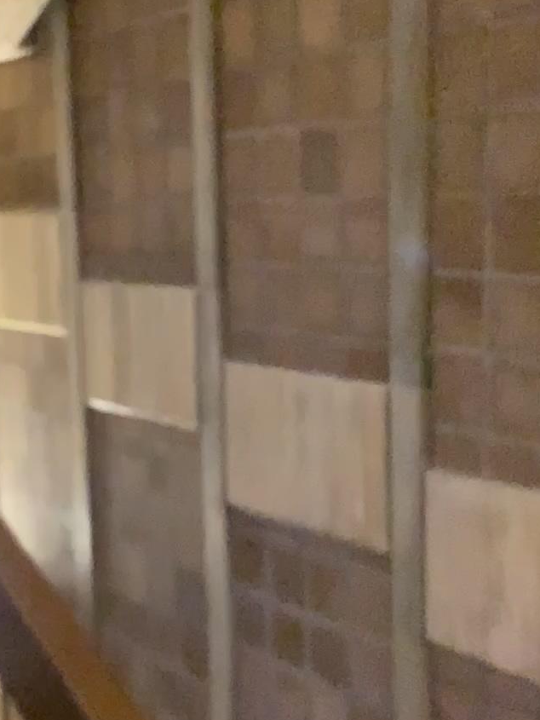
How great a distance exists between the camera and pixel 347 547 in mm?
5013

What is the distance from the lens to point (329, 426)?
198 inches

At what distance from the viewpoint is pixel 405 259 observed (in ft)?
15.2

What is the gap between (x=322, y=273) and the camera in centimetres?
498

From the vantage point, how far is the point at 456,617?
458 centimetres

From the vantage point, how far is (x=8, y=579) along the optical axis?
1433 millimetres

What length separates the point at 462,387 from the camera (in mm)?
4496

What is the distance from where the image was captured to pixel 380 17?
4.59m
